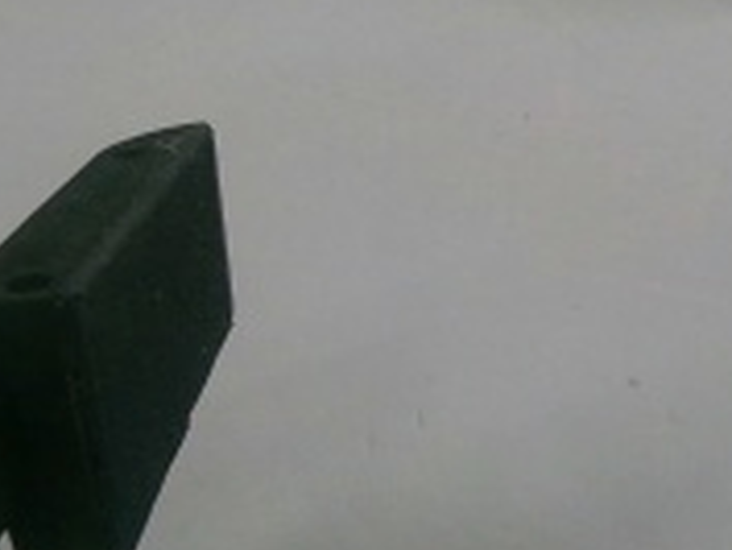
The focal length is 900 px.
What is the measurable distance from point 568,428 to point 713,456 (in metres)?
0.027

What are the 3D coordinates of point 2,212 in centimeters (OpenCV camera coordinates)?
(-8.0, -1.4, 21.1)

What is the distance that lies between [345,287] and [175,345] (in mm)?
94

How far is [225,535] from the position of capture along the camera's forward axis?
15.3 centimetres

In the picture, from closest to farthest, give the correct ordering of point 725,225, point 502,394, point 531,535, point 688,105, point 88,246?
point 88,246 → point 531,535 → point 502,394 → point 725,225 → point 688,105

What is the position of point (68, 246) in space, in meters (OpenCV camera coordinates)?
(-0.026, -0.003, 0.085)

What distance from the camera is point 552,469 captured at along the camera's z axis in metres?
0.158

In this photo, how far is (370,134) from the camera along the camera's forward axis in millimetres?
228

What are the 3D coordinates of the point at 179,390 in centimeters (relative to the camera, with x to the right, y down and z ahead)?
(-1.9, 1.2, 10.0)

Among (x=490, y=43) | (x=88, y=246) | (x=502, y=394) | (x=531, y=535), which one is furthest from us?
(x=490, y=43)

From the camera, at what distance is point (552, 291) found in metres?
0.188

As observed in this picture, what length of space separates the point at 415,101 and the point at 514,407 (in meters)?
0.101

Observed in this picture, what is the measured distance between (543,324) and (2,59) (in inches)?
6.60

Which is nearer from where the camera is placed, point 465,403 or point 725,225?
point 465,403

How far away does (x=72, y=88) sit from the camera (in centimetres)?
24.4

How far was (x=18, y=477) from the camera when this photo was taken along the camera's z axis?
0.083 meters

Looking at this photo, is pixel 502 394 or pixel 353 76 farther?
pixel 353 76

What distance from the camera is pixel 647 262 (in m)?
0.193

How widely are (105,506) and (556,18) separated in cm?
22.2

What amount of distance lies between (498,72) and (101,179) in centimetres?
16.8

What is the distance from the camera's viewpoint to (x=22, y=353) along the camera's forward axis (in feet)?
0.258

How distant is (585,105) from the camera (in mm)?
235

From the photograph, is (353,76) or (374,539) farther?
(353,76)
